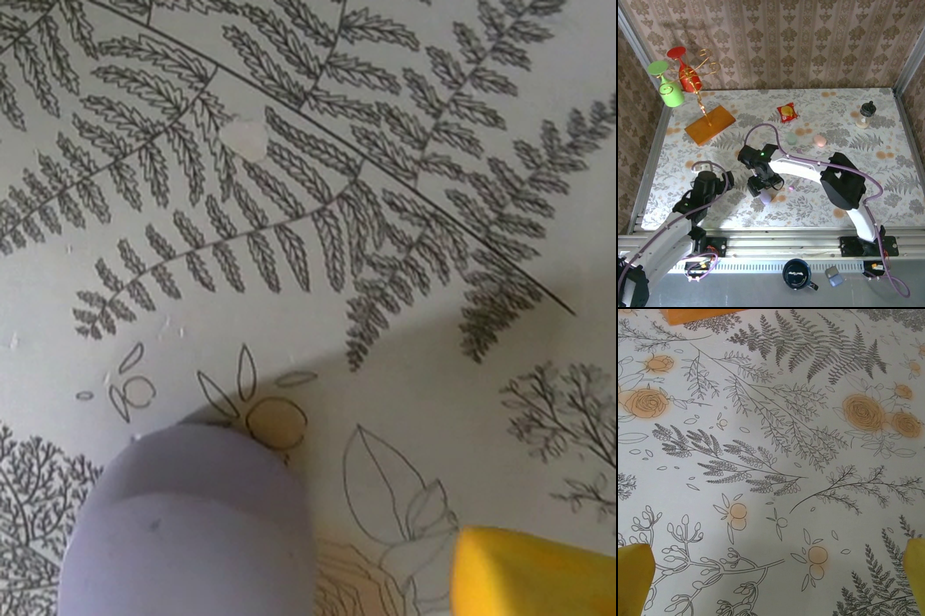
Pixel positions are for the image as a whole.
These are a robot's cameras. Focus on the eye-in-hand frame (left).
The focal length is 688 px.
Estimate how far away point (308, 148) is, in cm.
10.1
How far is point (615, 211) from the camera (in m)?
0.099
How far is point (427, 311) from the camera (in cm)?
10.8
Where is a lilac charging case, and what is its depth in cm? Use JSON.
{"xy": [185, 587], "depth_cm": 10.2}
